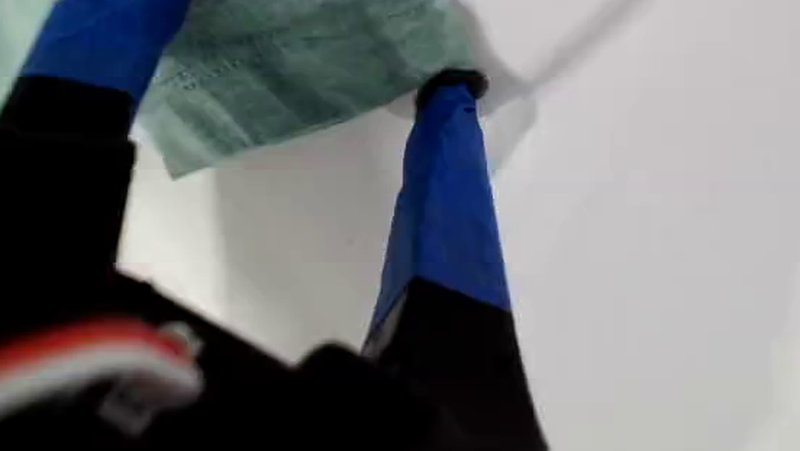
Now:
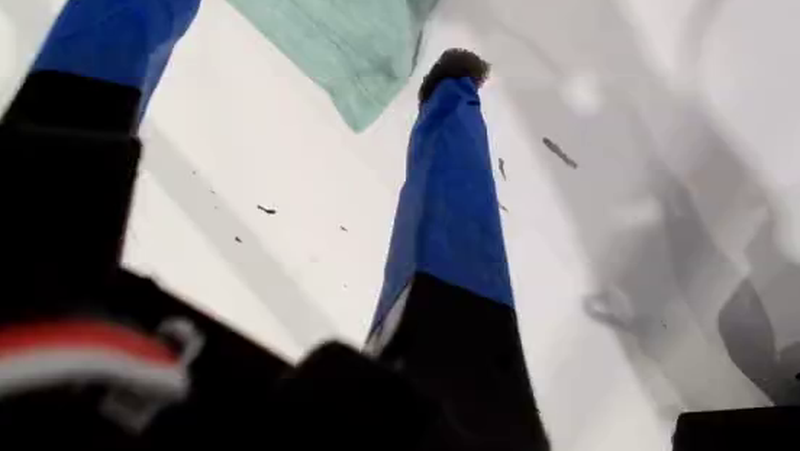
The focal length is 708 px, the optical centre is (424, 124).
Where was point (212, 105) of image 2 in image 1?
out of view
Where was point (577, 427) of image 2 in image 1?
out of view
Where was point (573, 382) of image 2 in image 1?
out of view
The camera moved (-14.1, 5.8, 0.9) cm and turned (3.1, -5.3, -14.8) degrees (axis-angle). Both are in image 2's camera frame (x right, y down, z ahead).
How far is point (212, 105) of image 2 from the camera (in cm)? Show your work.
Match in image 1: out of view, so can't triangulate
Depth: about 32.8 cm
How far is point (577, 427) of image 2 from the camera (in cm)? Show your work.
Match in image 1: out of view, so can't triangulate
Depth: about 30.7 cm
